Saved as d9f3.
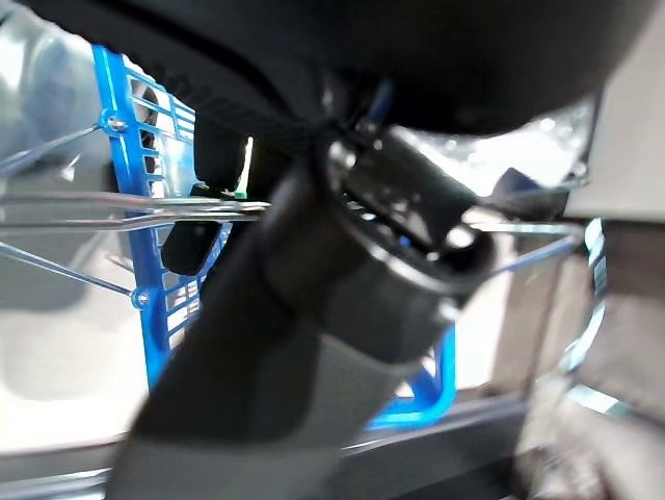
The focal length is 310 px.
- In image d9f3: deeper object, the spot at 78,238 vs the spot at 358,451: the spot at 358,451
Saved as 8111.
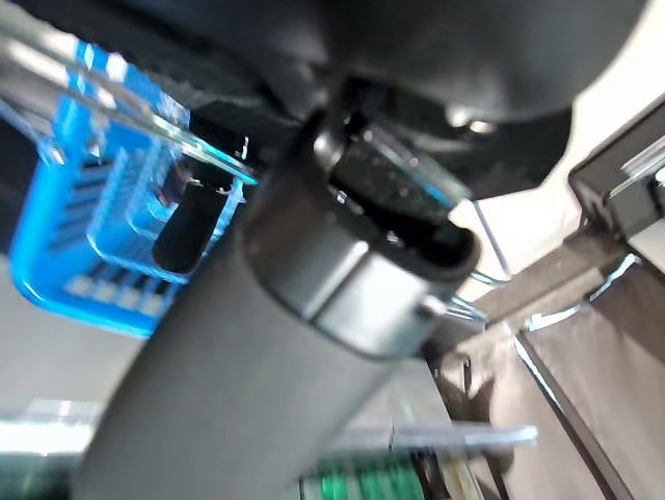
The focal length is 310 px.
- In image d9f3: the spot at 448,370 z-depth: 26.6 centimetres
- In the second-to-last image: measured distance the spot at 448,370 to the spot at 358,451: 39.0 centimetres
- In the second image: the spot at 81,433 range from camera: 30.3 centimetres
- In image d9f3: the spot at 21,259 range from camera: 40.8 centimetres
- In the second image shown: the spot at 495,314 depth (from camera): 119.2 centimetres
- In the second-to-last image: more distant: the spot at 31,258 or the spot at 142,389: the spot at 142,389
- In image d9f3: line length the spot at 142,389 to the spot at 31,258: 24.8 centimetres
